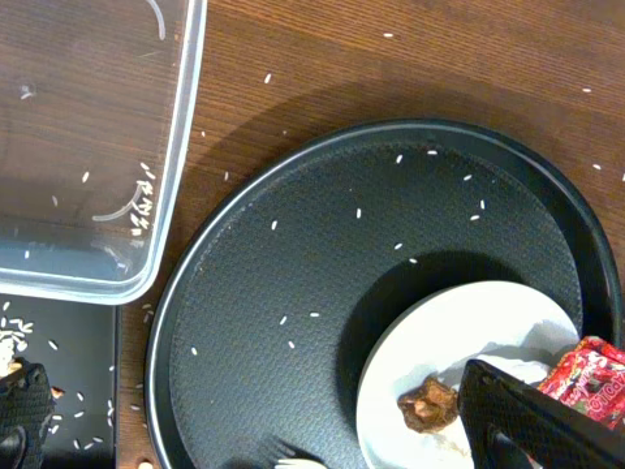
Q: Relative to the gripper, is the plate seen at (487, 318) on the left? Write 1 for yes and 0 for no.
A: 0
Q: Tell me the sideways distance I'd have to cover to line up with the round black tray seen at (345, 235). Report lengths in cm.
A: Right: 6.1 cm
Q: What's the forward offset of the plate seen at (487, 318) from the fingertips along the tool axis? Report lengths in cm.
A: 19.3 cm
